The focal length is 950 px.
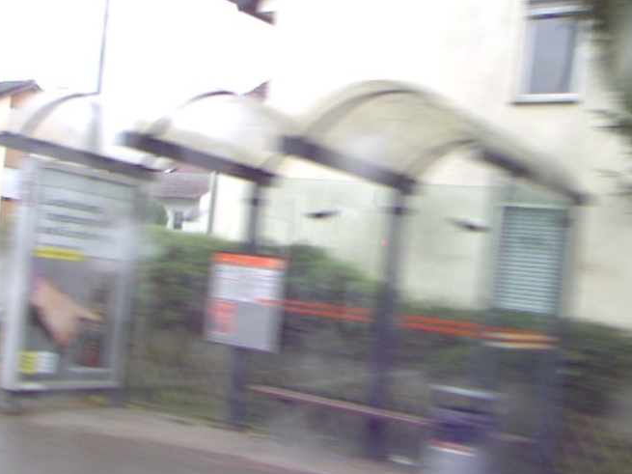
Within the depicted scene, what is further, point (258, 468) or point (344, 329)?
point (344, 329)

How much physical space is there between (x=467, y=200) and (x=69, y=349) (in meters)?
6.47

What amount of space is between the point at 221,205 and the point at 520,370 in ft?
72.5

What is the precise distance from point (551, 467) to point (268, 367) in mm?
3251

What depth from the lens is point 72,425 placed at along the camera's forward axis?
8.33 metres

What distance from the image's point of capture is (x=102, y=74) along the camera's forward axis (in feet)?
32.8

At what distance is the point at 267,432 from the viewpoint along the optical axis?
28.8ft

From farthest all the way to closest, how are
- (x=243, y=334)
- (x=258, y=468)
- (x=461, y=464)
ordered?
(x=243, y=334)
(x=258, y=468)
(x=461, y=464)

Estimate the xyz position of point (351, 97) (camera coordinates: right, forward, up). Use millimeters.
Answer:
(240, 6474, 890)

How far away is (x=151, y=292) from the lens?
33.6 ft

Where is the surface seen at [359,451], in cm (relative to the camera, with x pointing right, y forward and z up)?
(37, 798, -176)

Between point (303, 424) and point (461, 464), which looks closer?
point (461, 464)

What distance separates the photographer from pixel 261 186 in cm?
878

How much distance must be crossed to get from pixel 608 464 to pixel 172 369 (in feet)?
14.8

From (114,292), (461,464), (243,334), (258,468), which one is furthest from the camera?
(114,292)

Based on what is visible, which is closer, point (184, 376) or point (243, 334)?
point (243, 334)

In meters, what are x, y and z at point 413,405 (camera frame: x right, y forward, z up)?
(0.84, 8.12, -1.41)

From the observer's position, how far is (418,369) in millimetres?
8339

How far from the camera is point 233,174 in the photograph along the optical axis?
8.44 m

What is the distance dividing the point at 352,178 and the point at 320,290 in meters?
2.19

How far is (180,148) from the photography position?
7855mm

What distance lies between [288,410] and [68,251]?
2.56 metres

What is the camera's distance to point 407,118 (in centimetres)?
698
